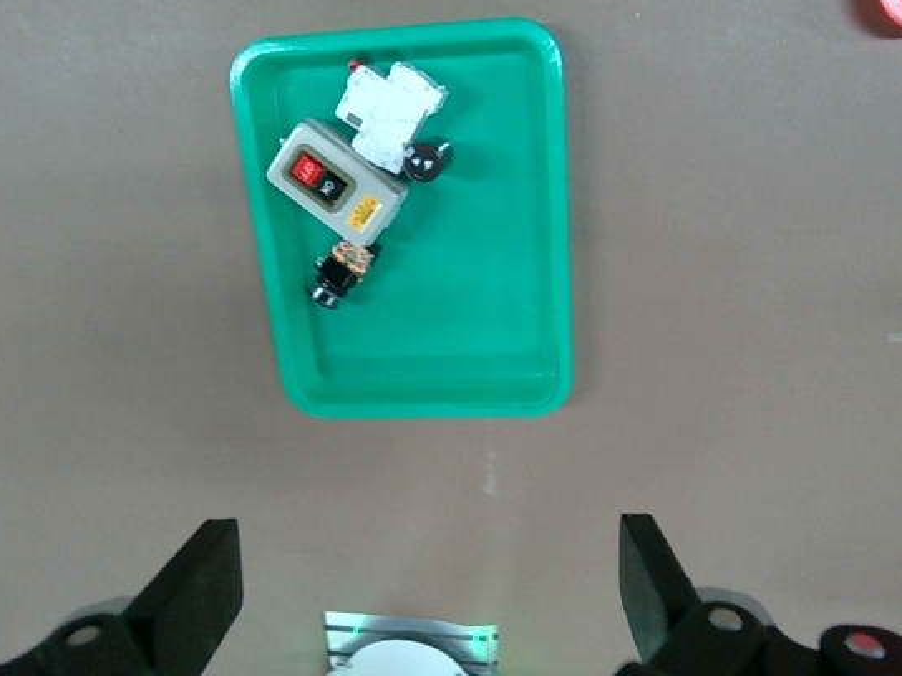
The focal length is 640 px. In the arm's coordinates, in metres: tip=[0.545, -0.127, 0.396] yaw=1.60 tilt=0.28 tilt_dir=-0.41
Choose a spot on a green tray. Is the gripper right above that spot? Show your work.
Green tray: at (503, 211)
Spot straight below the gripper: (518, 202)
Gap right in the image: about -0.012 m
Gap up in the image: about -0.008 m
Image right, in the arm's axes = (cos(yaw), sin(yaw)) = (cos(1.60), sin(1.60)) = (-0.029, 1.000)
Image up, in the arm's axes = (-sin(yaw), cos(yaw)) = (-1.000, -0.029)
Move = gap right * image right + gap up * image up = -0.012 * (-0.029, 1.000) + (-0.008) * (-1.000, -0.029) = (0.008, -0.012) m
Goal = tip + move = (0.545, -0.127) + (0.008, -0.012) = (0.553, -0.139) m
Distance to move = sqrt(0.008^2 + (-0.012)^2) = 0.014 m
Lined up (within 0.02 m)? 0.014 < 0.02, so yes
